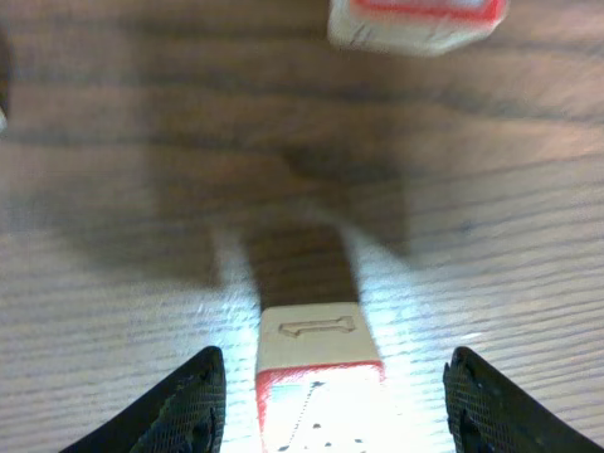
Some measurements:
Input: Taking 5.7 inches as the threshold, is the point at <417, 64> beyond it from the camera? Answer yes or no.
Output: No
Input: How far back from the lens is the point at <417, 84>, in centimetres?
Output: 10.4 centimetres
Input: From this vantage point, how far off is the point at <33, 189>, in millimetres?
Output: 107 millimetres
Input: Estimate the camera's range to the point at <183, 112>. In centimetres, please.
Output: 10.4 centimetres
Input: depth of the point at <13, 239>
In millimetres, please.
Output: 110 millimetres
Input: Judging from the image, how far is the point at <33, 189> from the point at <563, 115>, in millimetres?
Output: 141 millimetres
